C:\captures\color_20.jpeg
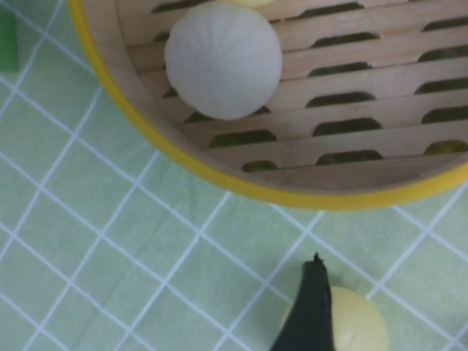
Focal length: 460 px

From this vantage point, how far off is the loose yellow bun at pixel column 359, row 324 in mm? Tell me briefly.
221 mm.
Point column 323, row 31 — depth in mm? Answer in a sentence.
It's 212 mm away.
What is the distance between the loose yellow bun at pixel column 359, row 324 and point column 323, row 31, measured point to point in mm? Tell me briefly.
Somewhere around 142 mm.
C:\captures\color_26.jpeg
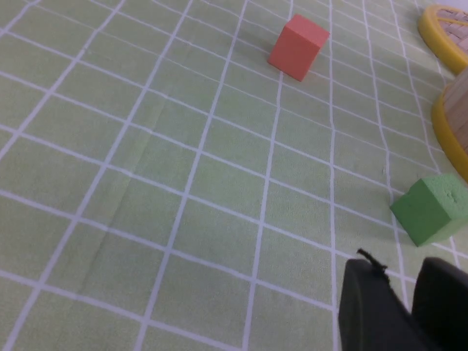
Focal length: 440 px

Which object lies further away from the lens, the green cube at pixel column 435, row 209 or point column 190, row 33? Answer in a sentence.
Point column 190, row 33 is the farther one.
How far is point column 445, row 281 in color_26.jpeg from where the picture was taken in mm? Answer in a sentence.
The camera is 102 mm from point column 445, row 281 in color_26.jpeg.
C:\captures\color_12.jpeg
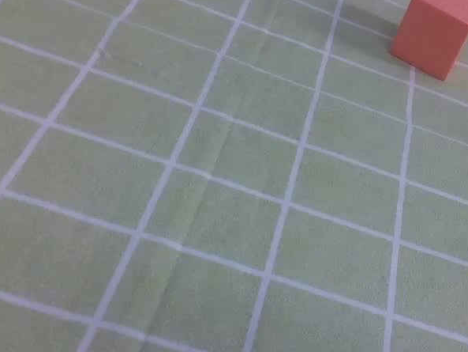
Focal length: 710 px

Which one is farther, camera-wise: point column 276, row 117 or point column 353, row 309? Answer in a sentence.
My answer is point column 276, row 117.
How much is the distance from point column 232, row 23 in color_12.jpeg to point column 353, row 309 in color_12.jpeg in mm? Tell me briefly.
Around 188 mm, point to point.
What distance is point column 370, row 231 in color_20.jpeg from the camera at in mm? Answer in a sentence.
That's 249 mm.
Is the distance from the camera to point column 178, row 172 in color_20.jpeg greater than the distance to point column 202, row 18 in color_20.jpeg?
yes
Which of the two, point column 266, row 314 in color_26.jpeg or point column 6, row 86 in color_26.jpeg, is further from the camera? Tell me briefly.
Point column 6, row 86 in color_26.jpeg, I'd say.
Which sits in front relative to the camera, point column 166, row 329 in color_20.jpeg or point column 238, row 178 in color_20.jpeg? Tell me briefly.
Closer: point column 238, row 178 in color_20.jpeg
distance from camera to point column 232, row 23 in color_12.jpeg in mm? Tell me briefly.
Roughly 395 mm from the viewpoint.
